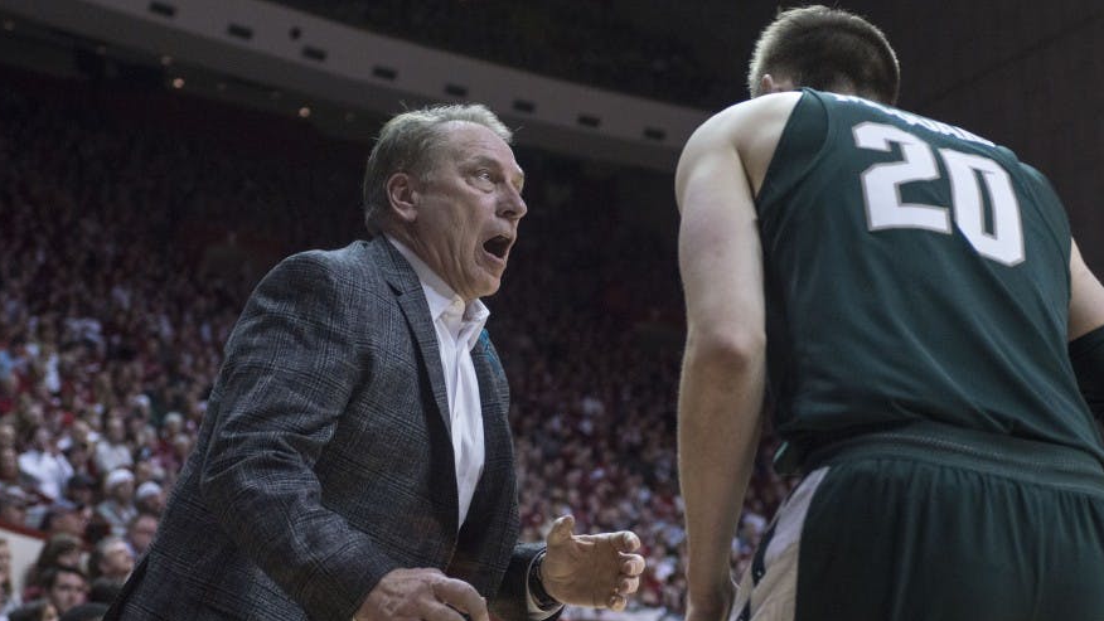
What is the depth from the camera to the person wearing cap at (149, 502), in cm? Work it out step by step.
Edges: (152, 480), (152, 516)
Actual size across the line of sight ≈ 22.7 cm
Size in pixels = 516 - 480 = 36 px
Focal length ≈ 1420 px
Distance = focal length · actual size / size in pixels = 1420 · 22.7 / 36 = 895.4 cm
